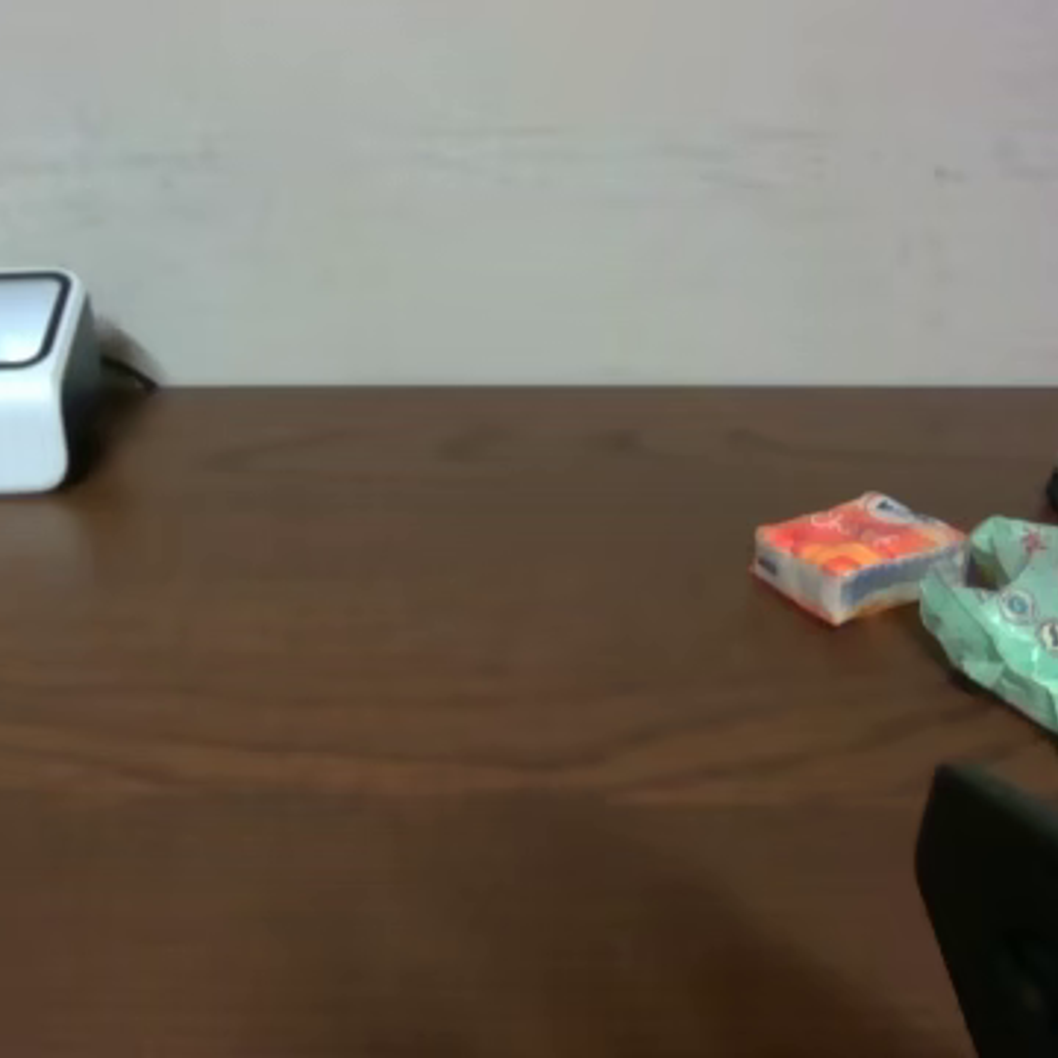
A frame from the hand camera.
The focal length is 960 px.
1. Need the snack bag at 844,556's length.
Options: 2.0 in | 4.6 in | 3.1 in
3.1 in
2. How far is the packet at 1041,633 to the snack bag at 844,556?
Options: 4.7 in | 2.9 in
2.9 in
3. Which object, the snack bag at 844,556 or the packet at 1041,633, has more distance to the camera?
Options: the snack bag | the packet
the snack bag
